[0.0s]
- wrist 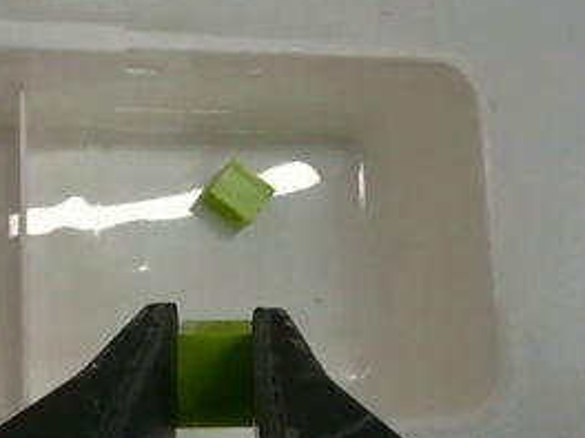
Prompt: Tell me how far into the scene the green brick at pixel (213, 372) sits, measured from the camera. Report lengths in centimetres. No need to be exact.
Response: 13 cm

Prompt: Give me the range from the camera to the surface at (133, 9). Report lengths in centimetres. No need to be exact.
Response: 27 cm

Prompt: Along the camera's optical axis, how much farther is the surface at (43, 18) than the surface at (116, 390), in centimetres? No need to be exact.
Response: 16 cm

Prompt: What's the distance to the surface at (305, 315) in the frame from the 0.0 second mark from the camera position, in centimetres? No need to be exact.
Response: 27 cm

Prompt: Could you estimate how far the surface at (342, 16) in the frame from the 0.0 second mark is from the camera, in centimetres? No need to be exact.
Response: 29 cm

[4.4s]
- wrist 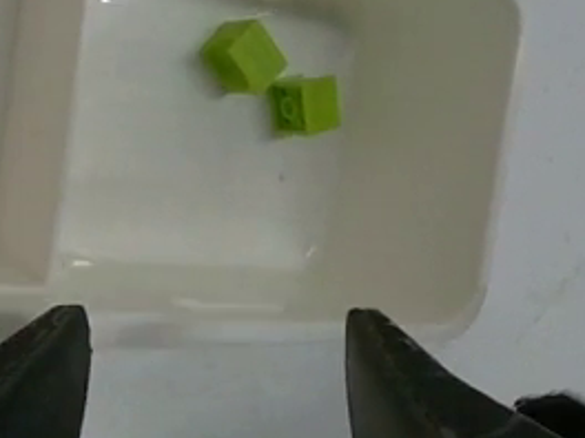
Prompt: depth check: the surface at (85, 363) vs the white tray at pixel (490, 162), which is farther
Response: the white tray at pixel (490, 162)

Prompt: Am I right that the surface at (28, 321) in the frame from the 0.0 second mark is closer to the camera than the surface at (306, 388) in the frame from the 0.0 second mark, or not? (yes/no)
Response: no

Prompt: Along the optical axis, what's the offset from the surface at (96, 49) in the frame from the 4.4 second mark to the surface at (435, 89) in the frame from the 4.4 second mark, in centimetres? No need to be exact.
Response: 3 cm

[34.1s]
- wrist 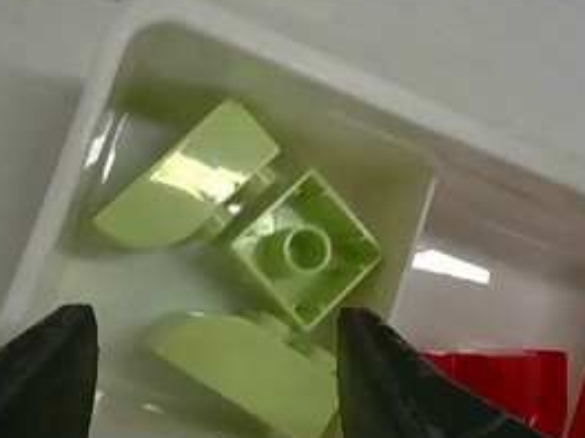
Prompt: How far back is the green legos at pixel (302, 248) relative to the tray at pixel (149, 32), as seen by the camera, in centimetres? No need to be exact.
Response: 4 cm

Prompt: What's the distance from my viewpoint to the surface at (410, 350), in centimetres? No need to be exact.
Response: 12 cm

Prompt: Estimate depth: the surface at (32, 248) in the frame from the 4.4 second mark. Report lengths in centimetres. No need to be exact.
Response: 19 cm

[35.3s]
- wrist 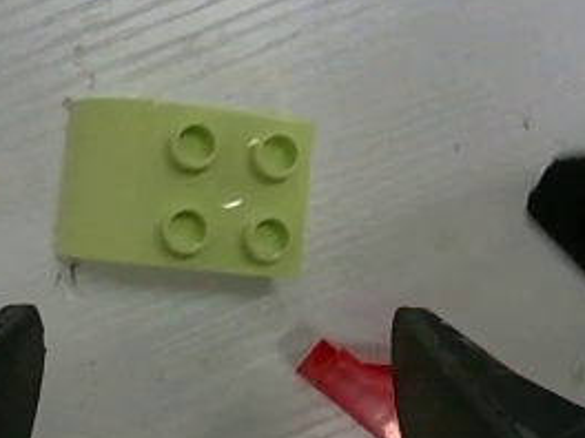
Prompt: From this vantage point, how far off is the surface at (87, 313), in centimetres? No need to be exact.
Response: 18 cm

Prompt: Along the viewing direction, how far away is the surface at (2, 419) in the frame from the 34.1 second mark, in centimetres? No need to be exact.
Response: 9 cm

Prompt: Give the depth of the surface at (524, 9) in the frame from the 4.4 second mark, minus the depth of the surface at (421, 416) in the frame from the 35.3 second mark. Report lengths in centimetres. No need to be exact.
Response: 10 cm

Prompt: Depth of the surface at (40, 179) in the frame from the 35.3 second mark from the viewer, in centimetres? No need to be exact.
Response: 18 cm

